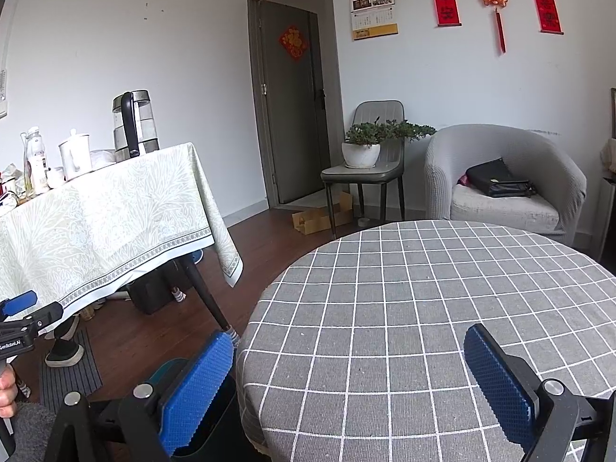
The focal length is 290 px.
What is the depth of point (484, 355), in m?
0.091
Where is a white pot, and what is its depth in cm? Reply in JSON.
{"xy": [360, 156], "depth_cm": 156.4}
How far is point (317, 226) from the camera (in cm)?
193.5
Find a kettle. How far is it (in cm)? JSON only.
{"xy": [134, 134], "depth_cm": 59.7}
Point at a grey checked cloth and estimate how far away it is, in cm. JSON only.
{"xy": [362, 398], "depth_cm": 19.9}
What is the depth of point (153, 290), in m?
1.170
